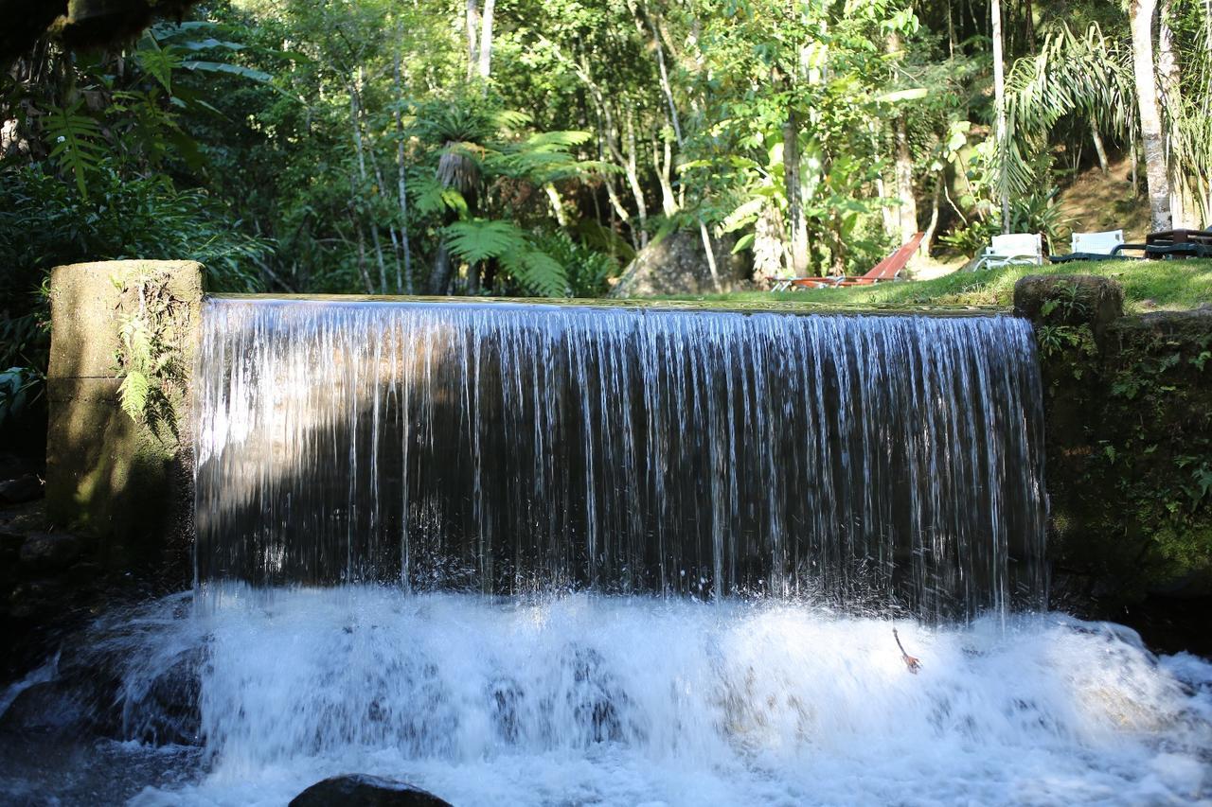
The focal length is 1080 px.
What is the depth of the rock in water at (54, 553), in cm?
646.1
